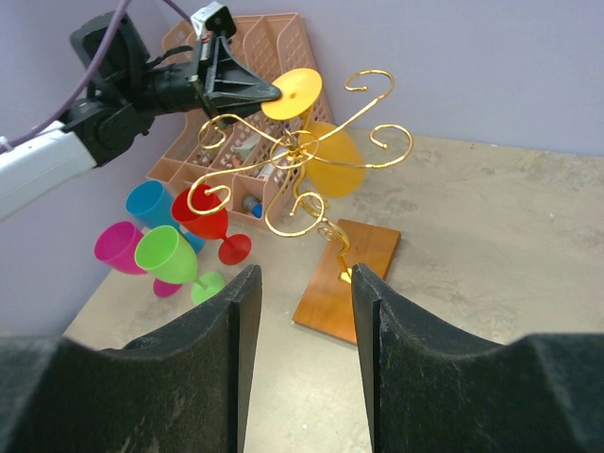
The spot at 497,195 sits 25.7 inches from the camera.
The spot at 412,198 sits 27.8 inches from the camera.
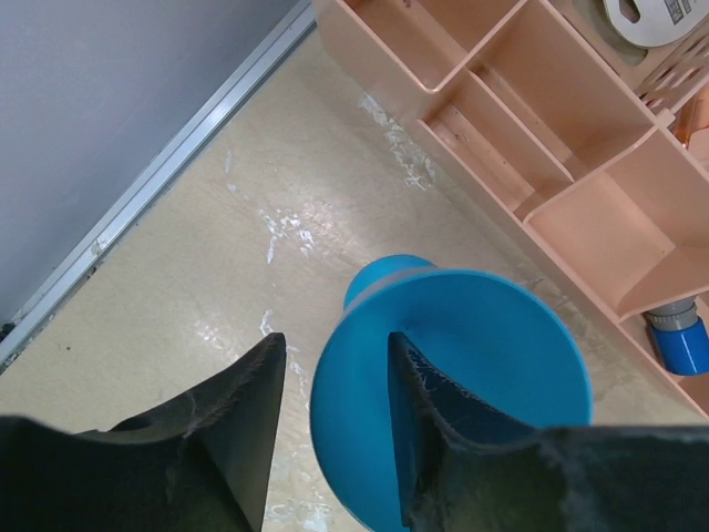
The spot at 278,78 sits 10.8 inches from the camera.
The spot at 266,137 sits 10.9 inches from the camera.
